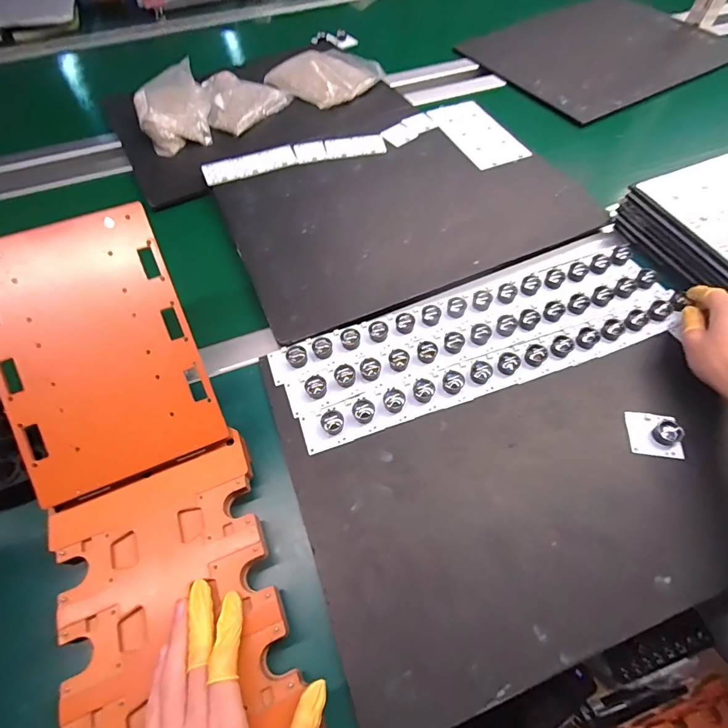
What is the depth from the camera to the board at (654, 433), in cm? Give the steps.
Edges: (625, 427), (684, 435)
Physical size across the view ~ 5.9 cm
Size in pixels = sqrt((684 - 625)**2 + (435 - 427)**2) = 60 px
Focal length ~ 400 px
Distance from the camera = focal length * physical size / size in pixels = 400 * 5.9 / 60 = 39.3 cm
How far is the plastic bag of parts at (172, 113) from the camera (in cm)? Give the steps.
Edges: (166, 68), (207, 146)
Physical size across the view ~ 15.0 cm
Size in pixels = sqrt((207 - 166)**2 + (146 - 68)**2) = 88 px
Distance from the camera = focal length * physical size / size in pixels = 400 * 15.0 / 88 = 68.2 cm
